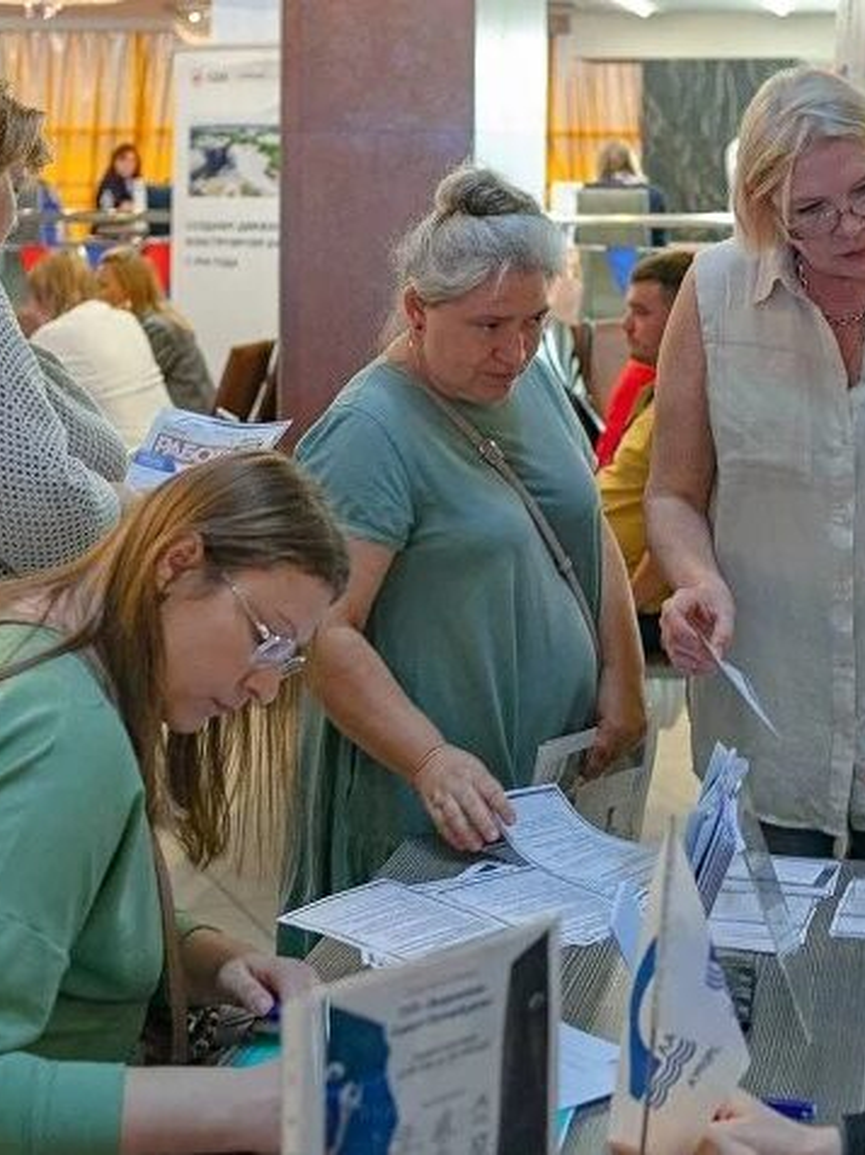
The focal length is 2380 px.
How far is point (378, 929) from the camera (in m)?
2.193
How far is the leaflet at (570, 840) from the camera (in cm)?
243.6
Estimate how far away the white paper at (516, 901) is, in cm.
229.3
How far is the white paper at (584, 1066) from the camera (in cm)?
191.9
